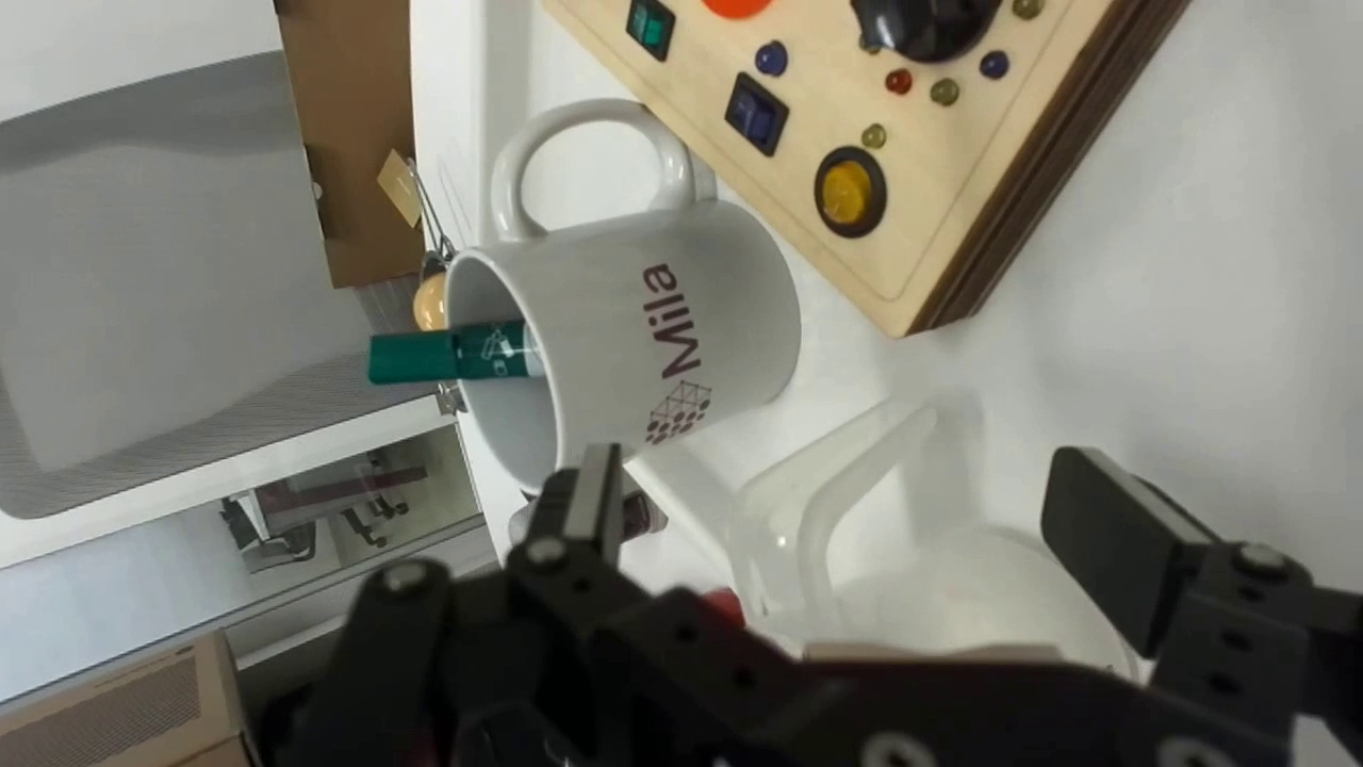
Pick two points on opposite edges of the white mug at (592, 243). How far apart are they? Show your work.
Physical size ≈ 11.4 cm
Endpoints: (544, 113), (666, 441)
Size in the image = sqrt((666 - 544)^2 + (441 - 113)^2) = 350 px
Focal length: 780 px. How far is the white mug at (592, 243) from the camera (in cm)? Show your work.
Depth = focal length * physical size / size in the image = 780 * 11.4 / 350 = 25.4 cm
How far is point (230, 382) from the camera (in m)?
0.884
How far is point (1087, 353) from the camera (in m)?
0.192
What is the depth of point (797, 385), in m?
0.288
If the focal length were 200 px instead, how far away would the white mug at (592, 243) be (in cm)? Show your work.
Depth = focal length * physical size / size in the image = 200 * 11.4 / 350 = 6.5 cm
